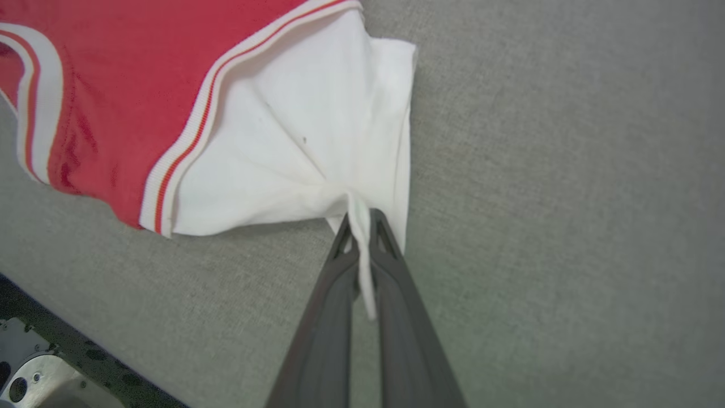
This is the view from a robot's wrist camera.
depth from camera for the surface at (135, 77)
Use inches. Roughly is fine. 6in
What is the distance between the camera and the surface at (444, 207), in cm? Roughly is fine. 14cm
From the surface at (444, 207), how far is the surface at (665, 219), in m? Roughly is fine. 0.12m
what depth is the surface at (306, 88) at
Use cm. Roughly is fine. 15cm
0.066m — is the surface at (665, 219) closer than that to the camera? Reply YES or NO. NO
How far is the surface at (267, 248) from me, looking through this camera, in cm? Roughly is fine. 14cm
